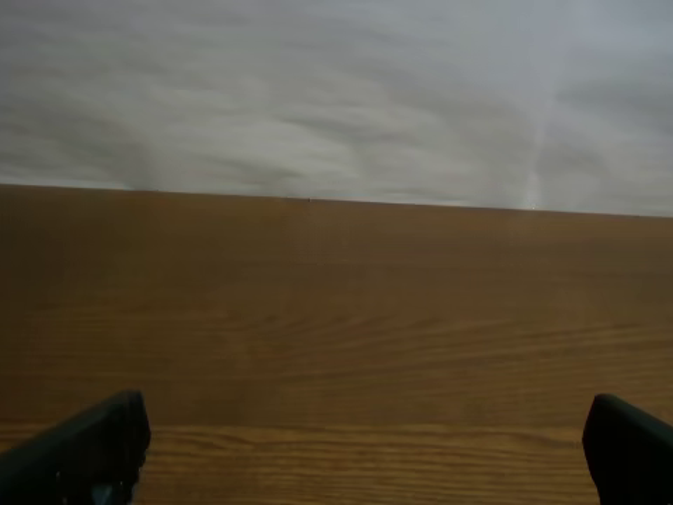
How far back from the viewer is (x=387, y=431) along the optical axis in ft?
1.013

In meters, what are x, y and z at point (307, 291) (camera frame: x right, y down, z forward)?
(-0.028, 0.038, 0.452)

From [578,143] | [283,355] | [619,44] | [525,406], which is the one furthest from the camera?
[578,143]

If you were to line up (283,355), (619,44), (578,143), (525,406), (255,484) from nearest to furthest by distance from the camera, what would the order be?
(255,484) < (525,406) < (283,355) < (619,44) < (578,143)

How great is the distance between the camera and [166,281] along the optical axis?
0.459 meters

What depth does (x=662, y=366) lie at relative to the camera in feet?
1.209

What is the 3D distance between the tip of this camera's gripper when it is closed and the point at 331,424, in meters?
0.232

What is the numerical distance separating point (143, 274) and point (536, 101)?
0.517 metres

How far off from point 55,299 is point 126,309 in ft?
0.225

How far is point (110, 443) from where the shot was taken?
0.090 m

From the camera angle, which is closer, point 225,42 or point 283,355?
point 283,355

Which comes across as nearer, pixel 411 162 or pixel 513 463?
pixel 513 463

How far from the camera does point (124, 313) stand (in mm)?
412

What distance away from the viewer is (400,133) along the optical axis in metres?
0.605

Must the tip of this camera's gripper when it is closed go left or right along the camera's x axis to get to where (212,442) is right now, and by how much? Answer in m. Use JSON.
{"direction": "left", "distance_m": 0.085}

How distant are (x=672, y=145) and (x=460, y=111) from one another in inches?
11.94

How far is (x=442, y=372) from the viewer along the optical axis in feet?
1.173

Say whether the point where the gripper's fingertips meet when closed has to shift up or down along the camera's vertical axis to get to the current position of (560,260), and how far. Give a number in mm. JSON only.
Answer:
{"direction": "up", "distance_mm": 27}

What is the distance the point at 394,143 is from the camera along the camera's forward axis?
2.007 feet

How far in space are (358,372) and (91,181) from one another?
498mm

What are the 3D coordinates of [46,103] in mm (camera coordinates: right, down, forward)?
(-366, -189, 592)

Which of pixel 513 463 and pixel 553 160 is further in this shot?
pixel 553 160

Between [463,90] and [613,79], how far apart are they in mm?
193

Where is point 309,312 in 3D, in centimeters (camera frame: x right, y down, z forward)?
(-2.4, 5.5, 42.2)

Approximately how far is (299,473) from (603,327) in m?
0.312

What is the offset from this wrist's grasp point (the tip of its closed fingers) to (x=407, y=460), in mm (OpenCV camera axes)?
(40, 97, 192)

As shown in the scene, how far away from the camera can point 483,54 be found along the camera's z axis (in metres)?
0.553
